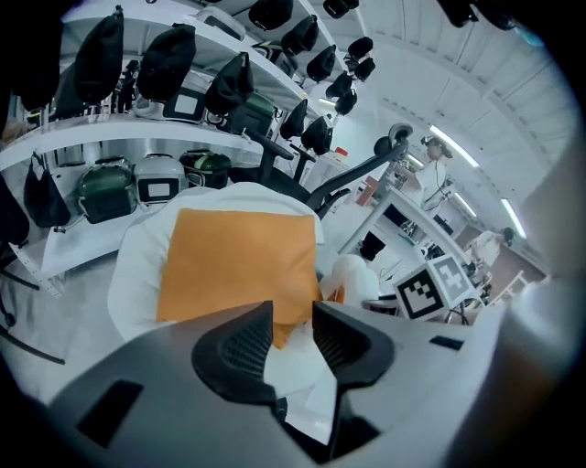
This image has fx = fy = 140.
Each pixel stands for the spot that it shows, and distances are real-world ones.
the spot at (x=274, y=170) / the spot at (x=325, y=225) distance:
107.0 cm.
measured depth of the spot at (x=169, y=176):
58.5 cm.
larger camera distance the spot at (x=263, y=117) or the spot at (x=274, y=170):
The spot at (x=274, y=170).
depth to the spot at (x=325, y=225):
184.3 cm.
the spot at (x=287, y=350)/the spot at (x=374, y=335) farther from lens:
The spot at (x=287, y=350).
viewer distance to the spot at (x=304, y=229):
49.1 cm.
